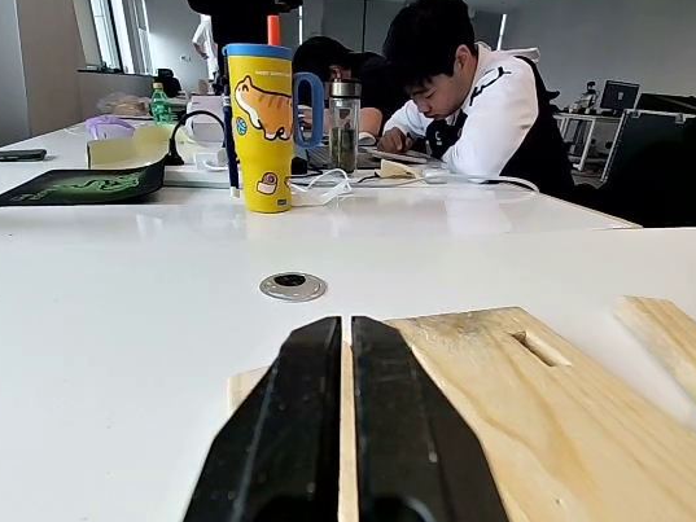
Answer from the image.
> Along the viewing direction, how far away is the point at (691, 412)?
~22.6 cm
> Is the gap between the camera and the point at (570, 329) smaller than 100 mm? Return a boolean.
false
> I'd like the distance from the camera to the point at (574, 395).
~19.8 cm
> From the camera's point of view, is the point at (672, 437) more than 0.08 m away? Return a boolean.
true
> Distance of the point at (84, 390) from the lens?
~21.5 cm
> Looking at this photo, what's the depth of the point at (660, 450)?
~16.8 cm
